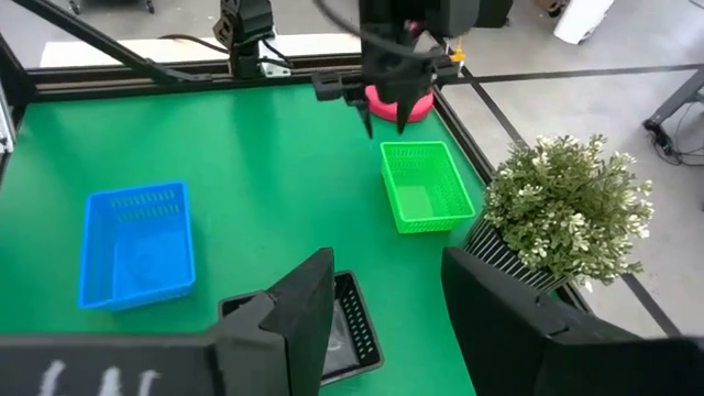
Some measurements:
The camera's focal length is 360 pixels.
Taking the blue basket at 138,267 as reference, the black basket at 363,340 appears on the right side in the photo.
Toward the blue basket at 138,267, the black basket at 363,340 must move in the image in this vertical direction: up.
